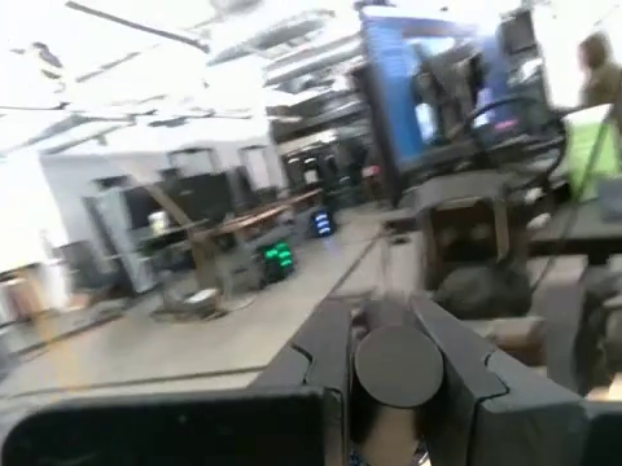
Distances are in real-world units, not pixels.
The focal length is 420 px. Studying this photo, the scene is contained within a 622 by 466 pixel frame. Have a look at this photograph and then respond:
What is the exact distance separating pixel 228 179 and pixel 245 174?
0.800 ft

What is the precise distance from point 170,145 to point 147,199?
96.9 cm

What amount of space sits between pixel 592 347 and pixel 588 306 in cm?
2.0

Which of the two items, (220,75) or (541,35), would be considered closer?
(541,35)

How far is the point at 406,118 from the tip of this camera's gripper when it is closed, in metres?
1.021

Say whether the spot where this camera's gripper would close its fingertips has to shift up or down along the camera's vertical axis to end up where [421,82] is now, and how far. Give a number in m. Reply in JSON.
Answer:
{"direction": "up", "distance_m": 0.179}

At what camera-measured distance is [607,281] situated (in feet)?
0.648

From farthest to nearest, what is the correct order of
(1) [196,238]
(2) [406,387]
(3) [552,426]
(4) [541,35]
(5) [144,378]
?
(1) [196,238] > (4) [541,35] > (5) [144,378] > (2) [406,387] > (3) [552,426]

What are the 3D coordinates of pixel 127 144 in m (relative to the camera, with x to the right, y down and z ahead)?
(-2.126, -1.034, 5.061)

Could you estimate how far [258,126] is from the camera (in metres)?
5.135

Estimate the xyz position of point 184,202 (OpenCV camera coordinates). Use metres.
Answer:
(-1.304, -0.315, 4.483)

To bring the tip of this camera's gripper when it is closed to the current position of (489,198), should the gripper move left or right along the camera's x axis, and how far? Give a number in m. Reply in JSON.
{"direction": "right", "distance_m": 0.082}

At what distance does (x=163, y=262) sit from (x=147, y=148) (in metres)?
1.437

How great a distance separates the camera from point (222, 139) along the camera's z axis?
202.57 inches

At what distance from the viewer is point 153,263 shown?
458.8cm

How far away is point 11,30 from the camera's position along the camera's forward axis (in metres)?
4.164

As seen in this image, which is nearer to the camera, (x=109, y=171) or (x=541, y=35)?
(x=541, y=35)

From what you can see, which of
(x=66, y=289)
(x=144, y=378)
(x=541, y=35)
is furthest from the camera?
(x=66, y=289)

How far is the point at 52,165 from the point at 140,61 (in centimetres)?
153.4

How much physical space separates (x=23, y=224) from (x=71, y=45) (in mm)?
1979

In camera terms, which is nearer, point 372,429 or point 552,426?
point 552,426

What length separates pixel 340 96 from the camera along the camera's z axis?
5.021 metres

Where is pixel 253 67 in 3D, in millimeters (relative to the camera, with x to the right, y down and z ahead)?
(-671, -1949, 5028)

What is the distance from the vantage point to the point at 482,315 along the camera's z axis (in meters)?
0.226

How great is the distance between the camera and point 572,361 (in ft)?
0.600

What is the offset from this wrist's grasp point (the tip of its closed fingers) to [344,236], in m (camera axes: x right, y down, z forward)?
(0.400, 0.021, 5.102)

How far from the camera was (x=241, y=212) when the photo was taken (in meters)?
4.975
